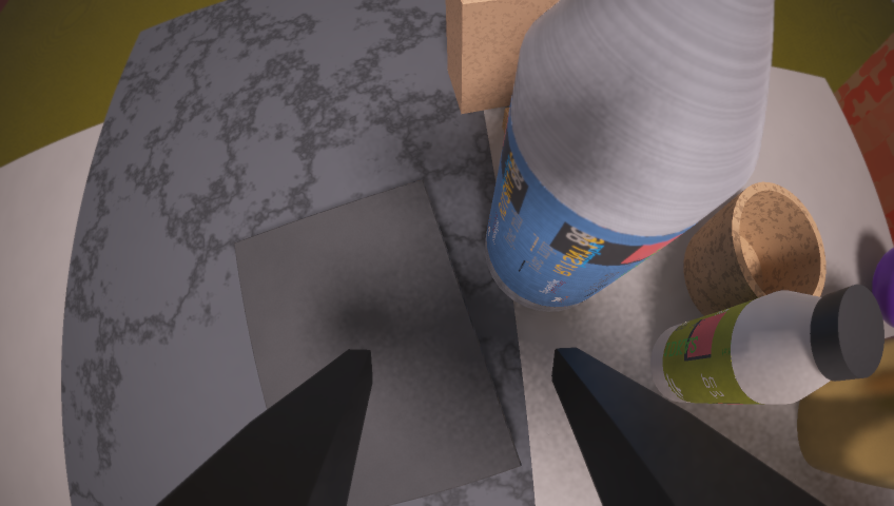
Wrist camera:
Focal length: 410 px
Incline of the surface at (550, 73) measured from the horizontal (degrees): 61
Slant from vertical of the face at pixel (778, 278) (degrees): 4
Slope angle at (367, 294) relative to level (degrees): 0
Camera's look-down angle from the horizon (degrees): 73
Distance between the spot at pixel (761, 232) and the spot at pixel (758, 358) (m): 0.13
